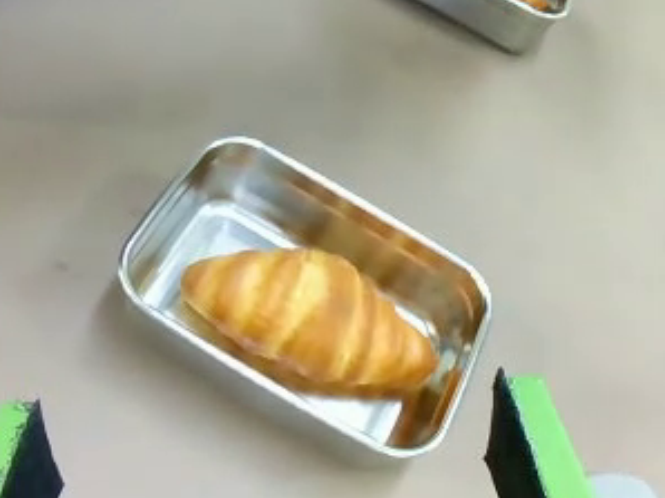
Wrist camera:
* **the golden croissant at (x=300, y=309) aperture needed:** 74 mm
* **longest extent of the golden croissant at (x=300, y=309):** 113 mm
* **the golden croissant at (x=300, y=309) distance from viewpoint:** 421 mm
